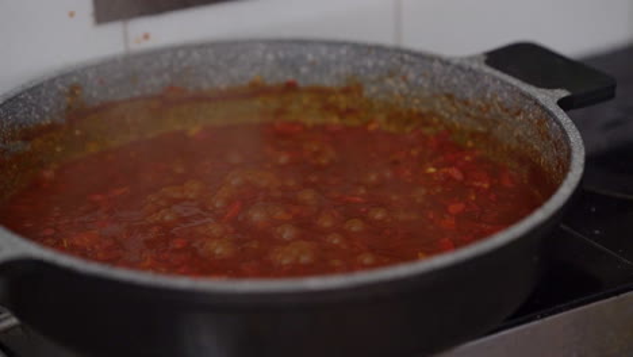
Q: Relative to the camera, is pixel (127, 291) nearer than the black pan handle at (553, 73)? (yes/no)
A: yes
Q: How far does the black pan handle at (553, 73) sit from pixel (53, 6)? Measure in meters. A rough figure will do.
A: 0.27 m or so.
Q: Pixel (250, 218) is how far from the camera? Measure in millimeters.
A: Its depth is about 599 mm.
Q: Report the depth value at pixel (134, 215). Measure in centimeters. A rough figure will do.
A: That's 61 cm.
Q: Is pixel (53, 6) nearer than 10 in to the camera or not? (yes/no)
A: no
